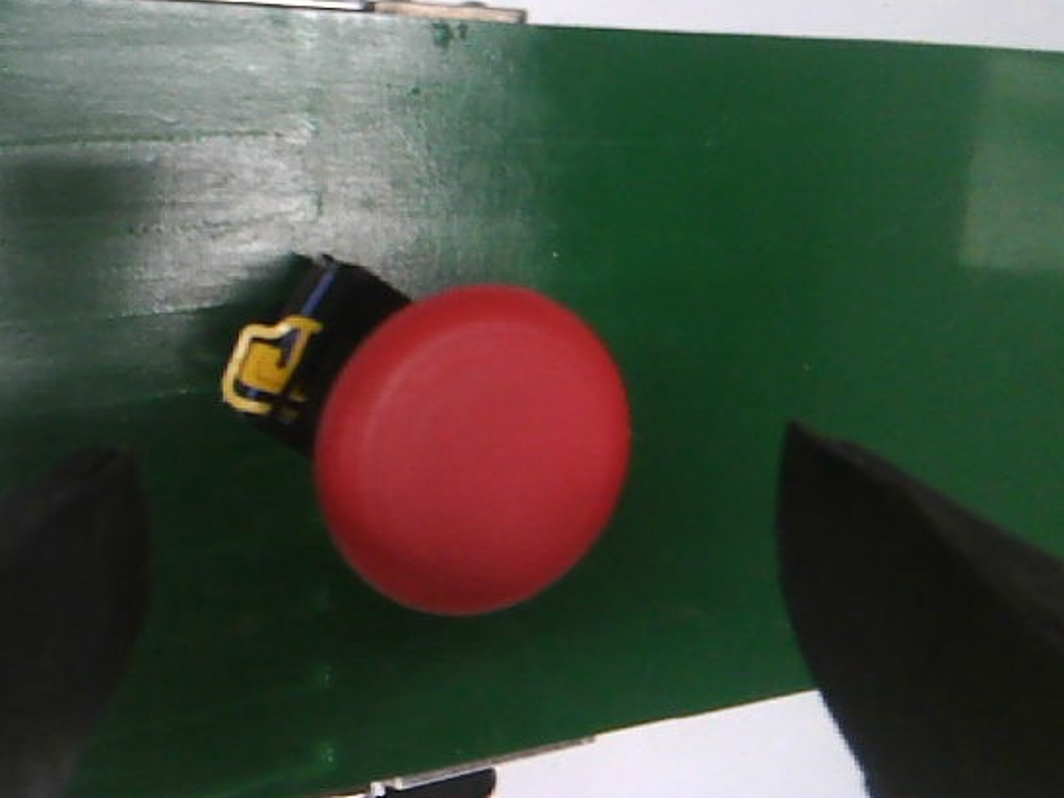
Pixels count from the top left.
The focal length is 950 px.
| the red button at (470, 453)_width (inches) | 1.9 |
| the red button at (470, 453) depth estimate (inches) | 5.2 |
